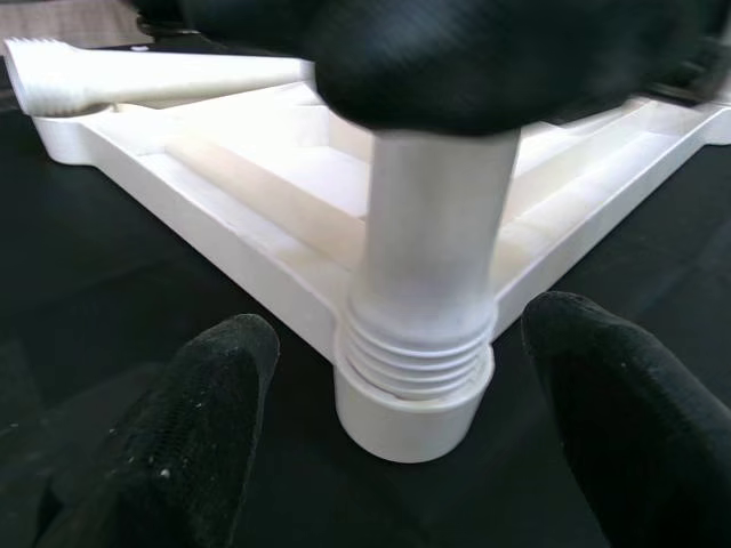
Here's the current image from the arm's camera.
Prompt: Give the range difference of the spot at [440, 473] relative to the spot at [533, 348].
A: 4.1 centimeters B: 5.9 centimeters
Response: B

Prompt: camera to the corner socket at [415, 393] distance pls
A: 7.2 centimeters B: 13.6 centimeters C: 25.6 centimeters
Response: B

Prompt: Please tell me the depth of the spot at [612, 435] as seen from the camera.
A: 6.9 centimeters B: 3.3 centimeters C: 10.1 centimeters D: 4.8 centimeters
Response: A

Prompt: I'm trying to figure out if the spot at [530, 324] or the spot at [233, 505] is closer to the camera. Which?
A: the spot at [233, 505] B: the spot at [530, 324]
Response: A

Prompt: Depth estimate for the spot at [439, 188], please.
A: 5.5 centimeters B: 10.0 centimeters
Response: B

Prompt: Is the spot at [265, 348] more distant from the camera than 19 centimeters?
A: No B: Yes
Response: A

